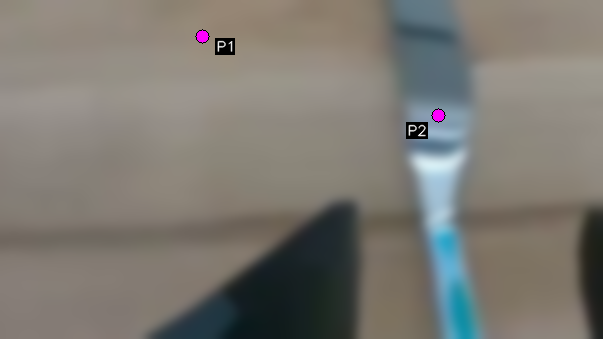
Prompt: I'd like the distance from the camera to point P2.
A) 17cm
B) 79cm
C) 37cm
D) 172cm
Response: A

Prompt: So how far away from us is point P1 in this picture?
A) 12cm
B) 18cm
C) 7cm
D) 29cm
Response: B

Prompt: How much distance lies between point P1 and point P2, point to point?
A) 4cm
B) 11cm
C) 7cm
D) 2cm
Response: C

